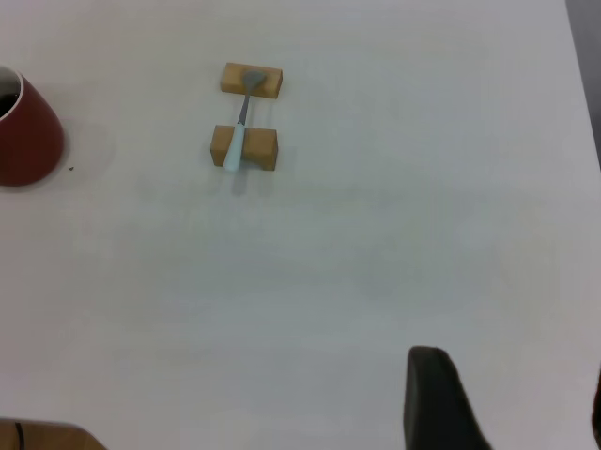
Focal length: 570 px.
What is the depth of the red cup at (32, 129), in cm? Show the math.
Real size ≈ 9.2 cm
Edge pixels: (32, 85), (32, 183)
Apparent size = 183 - 85 = 98 px
Depth = focal length * real size / apparent size = 570 * 9.2 / 98 = 53.5 cm
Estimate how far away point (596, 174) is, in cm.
55.0
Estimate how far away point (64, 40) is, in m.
0.647
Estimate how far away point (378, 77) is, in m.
0.613
